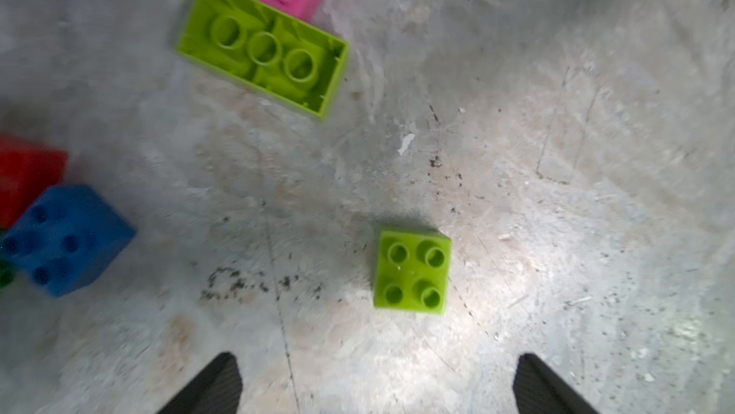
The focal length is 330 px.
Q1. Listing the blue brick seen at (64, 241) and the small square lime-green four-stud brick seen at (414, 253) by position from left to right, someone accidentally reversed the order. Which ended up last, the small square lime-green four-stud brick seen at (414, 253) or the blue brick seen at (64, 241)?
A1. The blue brick

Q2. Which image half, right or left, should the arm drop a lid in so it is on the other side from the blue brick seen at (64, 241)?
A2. Right

